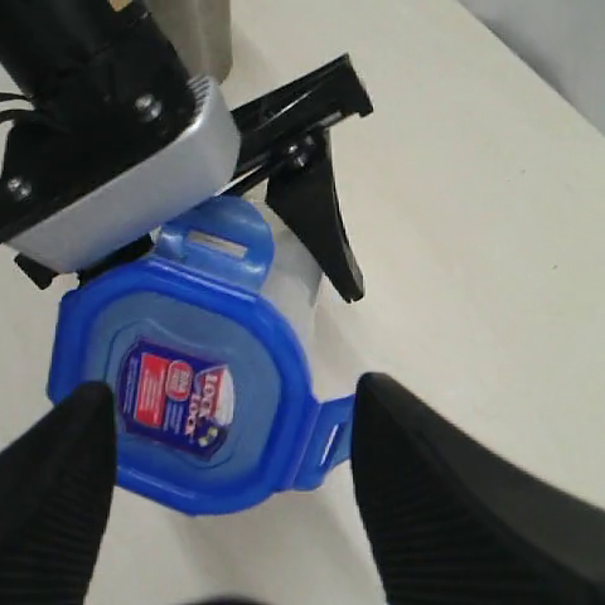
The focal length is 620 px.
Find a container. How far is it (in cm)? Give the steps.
Location: (194, 330)
Edges: (135, 263), (292, 488)
Size in the image = sqrt((292 - 135)**2 + (488 - 263)**2) = 274 px
Physical size ~ 8.2 cm
Depth = focal length * physical size / size in the image = 620 * 8.2 / 274 = 18.6 cm
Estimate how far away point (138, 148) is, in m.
0.16
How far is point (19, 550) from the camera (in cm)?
6.8
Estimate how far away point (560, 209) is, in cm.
40.9
